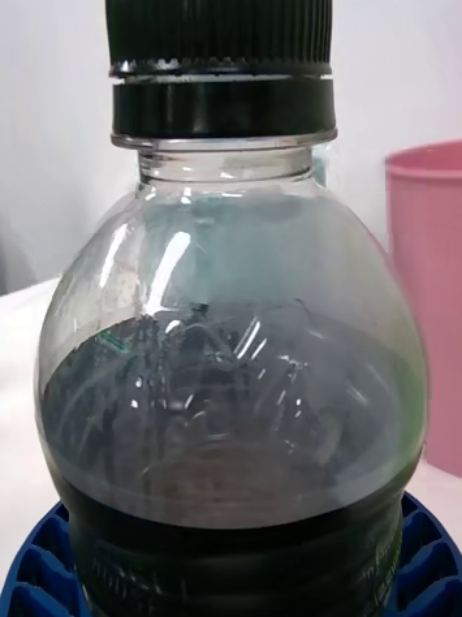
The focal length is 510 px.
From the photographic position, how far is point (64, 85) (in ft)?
3.036

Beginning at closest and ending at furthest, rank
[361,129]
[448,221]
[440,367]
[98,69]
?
[448,221] → [440,367] → [361,129] → [98,69]

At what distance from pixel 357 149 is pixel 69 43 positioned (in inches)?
23.37

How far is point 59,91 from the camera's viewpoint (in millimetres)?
946

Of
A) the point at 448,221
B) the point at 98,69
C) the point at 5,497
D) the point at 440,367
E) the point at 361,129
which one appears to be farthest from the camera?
the point at 98,69

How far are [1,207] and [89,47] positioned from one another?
763 mm

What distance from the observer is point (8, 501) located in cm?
41.7

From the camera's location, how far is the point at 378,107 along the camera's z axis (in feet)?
1.606

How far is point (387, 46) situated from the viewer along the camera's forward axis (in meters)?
0.461

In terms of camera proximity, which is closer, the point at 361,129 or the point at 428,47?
the point at 428,47

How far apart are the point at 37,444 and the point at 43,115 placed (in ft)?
2.553

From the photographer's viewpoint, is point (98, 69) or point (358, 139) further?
point (98, 69)

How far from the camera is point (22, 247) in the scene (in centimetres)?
143.8

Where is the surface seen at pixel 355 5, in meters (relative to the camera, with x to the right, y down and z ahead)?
(0.114, -0.277, 0.469)

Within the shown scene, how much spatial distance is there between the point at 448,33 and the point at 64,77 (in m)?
0.708

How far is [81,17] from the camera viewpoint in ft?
2.644

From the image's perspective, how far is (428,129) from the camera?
1.516 ft

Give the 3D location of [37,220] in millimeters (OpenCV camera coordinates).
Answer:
(-481, -218, 1274)

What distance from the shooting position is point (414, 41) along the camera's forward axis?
44.3 cm

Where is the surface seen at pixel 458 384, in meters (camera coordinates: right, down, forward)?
(0.153, 0.051, 0.340)

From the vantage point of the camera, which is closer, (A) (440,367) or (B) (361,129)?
(A) (440,367)

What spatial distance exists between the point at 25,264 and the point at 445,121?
4.224ft
